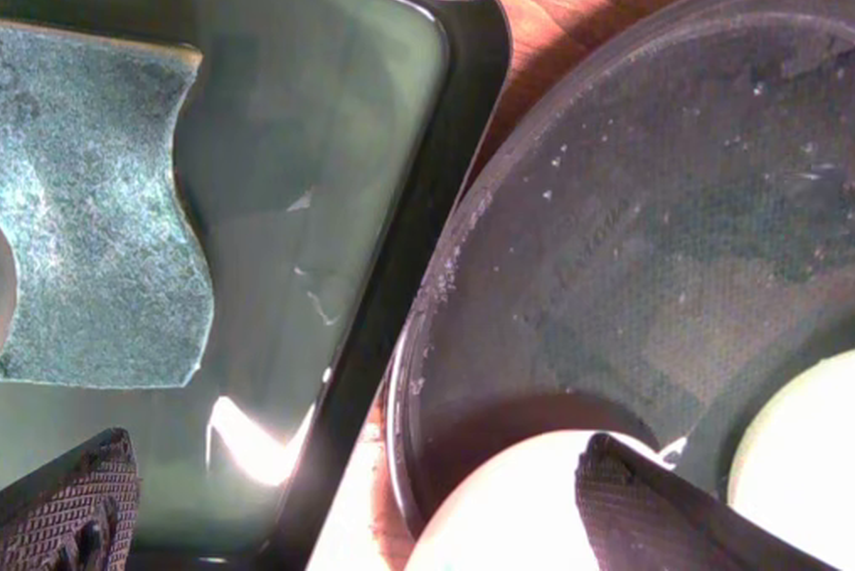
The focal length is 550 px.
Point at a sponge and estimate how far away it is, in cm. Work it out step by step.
Pixel: (84, 218)
Edge pixels: (64, 30), (82, 387)
Apparent span = √((82 − 64)² + (387 − 30)²) = 357 px
Actual span ≈ 11.4 cm
Distance from the camera = focal length × actual span / apparent span = 550 × 11.4 / 357 = 17.6 cm
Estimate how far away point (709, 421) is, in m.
0.316
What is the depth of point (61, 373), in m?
0.185
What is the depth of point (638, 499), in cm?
7.6
